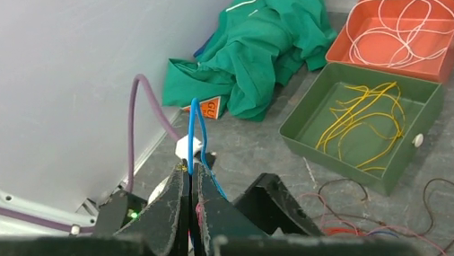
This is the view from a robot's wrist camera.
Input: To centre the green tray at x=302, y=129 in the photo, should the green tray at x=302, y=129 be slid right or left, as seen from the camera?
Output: left
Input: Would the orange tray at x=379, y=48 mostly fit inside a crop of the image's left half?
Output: no
